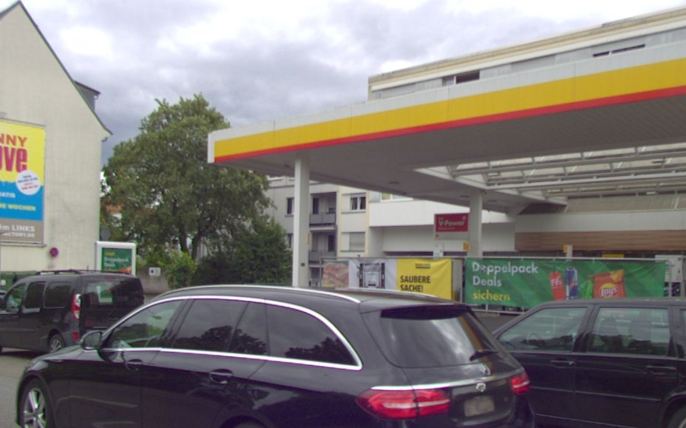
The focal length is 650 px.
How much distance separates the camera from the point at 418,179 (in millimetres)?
23477

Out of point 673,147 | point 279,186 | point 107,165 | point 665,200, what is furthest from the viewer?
point 279,186

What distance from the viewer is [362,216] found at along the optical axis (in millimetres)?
45323

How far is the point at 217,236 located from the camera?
45.6 m

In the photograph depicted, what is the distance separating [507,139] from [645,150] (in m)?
4.84

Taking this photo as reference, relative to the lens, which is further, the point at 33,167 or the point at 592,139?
the point at 33,167

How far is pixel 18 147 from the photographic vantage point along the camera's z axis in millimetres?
36447

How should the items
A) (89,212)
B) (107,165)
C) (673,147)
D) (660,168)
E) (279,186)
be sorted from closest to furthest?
1. (673,147)
2. (660,168)
3. (89,212)
4. (107,165)
5. (279,186)

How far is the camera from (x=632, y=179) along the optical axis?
2103 centimetres

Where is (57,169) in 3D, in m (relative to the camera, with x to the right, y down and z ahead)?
(-16.66, -2.51, 38.11)

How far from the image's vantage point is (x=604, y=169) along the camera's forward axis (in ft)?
71.0

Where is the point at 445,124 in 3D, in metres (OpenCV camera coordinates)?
(2.16, -1.82, 13.92)

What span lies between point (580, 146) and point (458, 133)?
338 centimetres

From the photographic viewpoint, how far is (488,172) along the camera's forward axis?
21.4m

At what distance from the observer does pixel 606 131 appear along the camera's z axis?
1524cm

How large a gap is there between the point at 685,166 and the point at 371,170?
31.5 feet

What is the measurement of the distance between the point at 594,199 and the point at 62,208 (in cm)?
2908

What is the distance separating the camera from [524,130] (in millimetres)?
15461

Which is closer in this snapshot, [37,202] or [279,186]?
[37,202]

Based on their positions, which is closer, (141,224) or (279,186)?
(141,224)

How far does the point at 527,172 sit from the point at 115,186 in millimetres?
27016

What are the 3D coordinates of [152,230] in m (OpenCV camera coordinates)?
(-11.51, 1.01, 39.45)

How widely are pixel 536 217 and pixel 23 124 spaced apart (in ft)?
92.1
